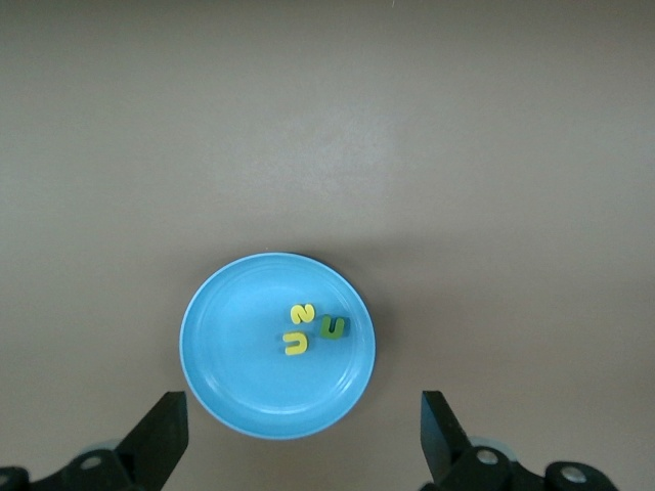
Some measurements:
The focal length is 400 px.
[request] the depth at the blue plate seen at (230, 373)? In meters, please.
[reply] ~0.42 meters.
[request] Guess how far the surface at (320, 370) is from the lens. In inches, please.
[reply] ~17 inches.
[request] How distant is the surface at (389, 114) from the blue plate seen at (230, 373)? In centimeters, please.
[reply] ~32 centimeters.
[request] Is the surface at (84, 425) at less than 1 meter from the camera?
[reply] Yes.
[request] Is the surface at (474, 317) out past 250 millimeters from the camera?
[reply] Yes.
